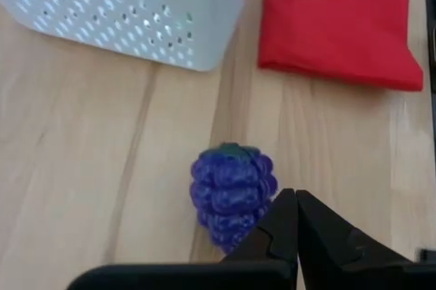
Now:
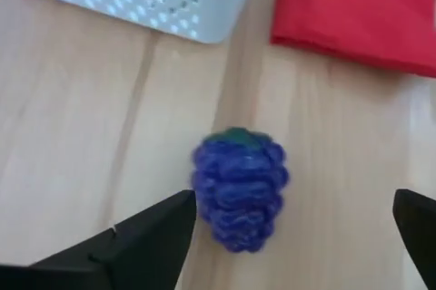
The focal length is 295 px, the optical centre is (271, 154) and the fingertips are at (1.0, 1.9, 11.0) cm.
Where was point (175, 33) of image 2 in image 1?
[173, 63]
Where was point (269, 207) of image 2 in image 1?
[259, 211]
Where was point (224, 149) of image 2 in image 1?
[218, 161]
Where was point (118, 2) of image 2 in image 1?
[124, 40]
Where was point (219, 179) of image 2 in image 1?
[214, 188]
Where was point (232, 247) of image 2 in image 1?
[229, 250]
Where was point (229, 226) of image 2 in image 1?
[225, 229]
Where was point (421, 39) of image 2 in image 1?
[393, 57]
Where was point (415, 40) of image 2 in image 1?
[387, 58]
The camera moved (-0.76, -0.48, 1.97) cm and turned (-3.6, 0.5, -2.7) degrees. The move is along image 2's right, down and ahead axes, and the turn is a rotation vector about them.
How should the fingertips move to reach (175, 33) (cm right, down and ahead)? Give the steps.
In image 1: (173, 63)
Lens distortion: small
With the camera's turn undone = (173, 63) rotated by (3.6, -0.5, 2.7) degrees = (173, 37)
Shift in y = 37 - 33 = 4 px, too small to triangulate
Depth ≈ 16.9 cm
Right of the camera = (x - centre x) * depth / focal length = (175 - 271) * 16.9 / 295 = -5.5 cm
Down from the camera = (y - centre y) * depth / focal length = (33 - 154) * 16.9 / 295 = -6.9 cm
Offset = (right, down, depth) - fingertips = (-5.5, -6.9, 16.9) - (1.0, 1.9, 11.0) = (-6.5, -8.8, 5.9) cm
Would the fingertips close on that exact spot? no
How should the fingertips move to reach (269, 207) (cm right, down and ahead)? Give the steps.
In image 1: (259, 211)
Lens distortion: small
With the camera's turn undone = (259, 211) rotated by (3.6, -0.5, 2.7) degrees = (254, 191)
Shift in y = 191 - 207 = -16 px
Pixels from centre = 191 - 154 = 37 px
Depth = (focal length * move down - pixels from centre * move ahead) / shift = (295 * (-0.48) - 37 * 1.97) / (-16) = (-141.6 - 72.89) / (-16) = -214.49 / (-16) = 13.4 cm
Right of the camera = (x - centre x) * depth / focal length = (269 - 271) * 13.4 / 295 = -0.1 cm
Down from the camera = (y - centre y) * depth / focal length = (207 - 154) * 13.4 / 295 = 2.4 cm
Offset = (right, down, depth) - fingertips = (-0.1, 2.4, 13.4) - (1.0, 1.9, 11.0) = (-1.1, 0.5, 2.4) cm
Would the fingertips close on that exact spot? no
